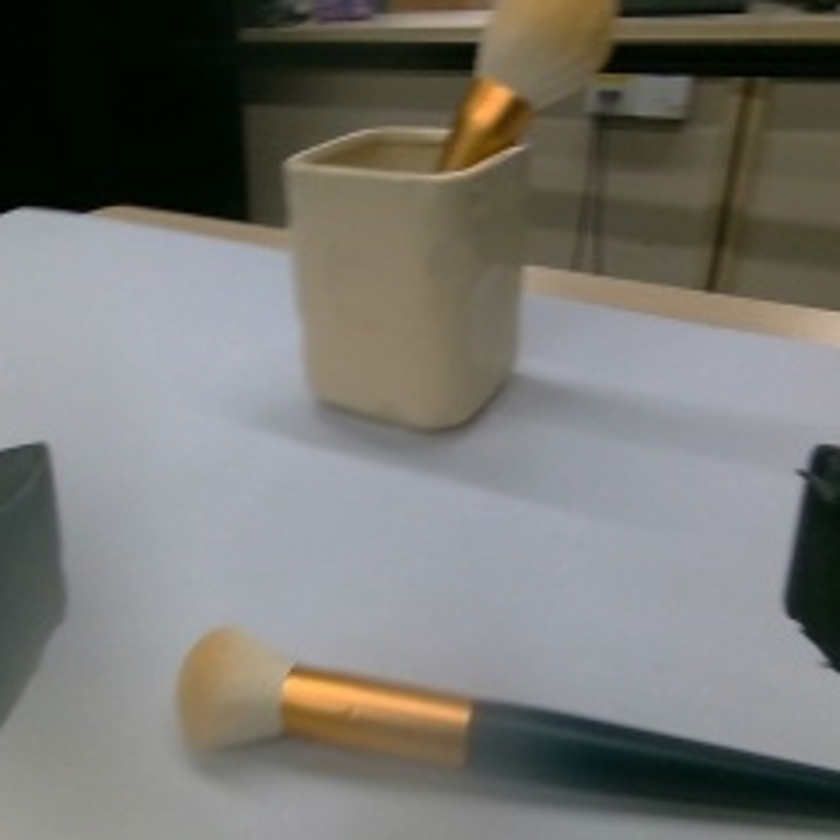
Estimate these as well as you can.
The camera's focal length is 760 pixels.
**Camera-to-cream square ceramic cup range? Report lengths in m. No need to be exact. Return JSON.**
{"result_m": 0.27}

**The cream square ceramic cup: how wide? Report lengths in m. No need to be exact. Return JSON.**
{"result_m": 0.09}

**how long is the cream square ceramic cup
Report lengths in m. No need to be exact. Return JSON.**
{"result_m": 0.13}

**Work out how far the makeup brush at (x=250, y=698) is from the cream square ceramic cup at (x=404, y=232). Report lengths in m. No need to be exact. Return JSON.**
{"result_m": 0.17}

